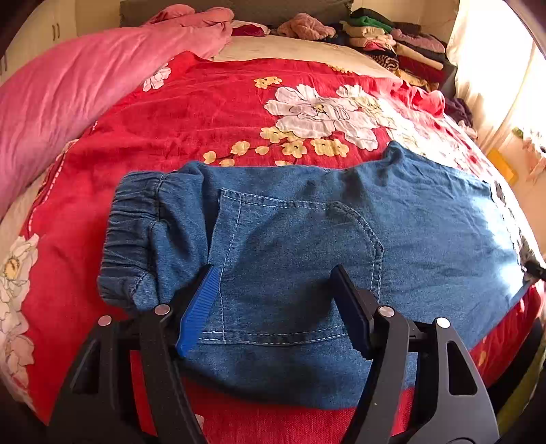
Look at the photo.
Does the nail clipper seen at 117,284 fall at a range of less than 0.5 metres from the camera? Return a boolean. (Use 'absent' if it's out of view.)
absent
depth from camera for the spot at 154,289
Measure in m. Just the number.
0.08
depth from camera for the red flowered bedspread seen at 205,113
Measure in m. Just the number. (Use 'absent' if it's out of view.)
0.23
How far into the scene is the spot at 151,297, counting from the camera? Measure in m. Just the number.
0.08
